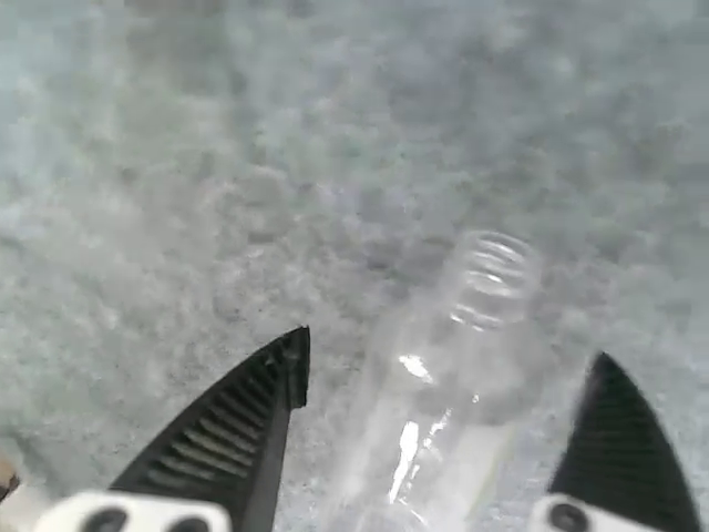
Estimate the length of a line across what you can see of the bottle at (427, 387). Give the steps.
True span: about 5.0 cm
Edge pixels: (364, 368), (524, 416)
Span in the image = sqrt((524 - 364)^2 + (416 - 368)^2) = 167 px
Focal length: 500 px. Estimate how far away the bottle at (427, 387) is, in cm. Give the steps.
Depth = focal length * true span / span in the image = 500 * 5.0 / 167 = 15.0 cm
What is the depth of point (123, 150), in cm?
12.6
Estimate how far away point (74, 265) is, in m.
0.14
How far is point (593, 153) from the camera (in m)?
0.11
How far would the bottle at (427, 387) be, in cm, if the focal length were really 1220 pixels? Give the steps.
Depth = focal length * true span / span in the image = 1220 * 5.0 / 167 = 36.5 cm
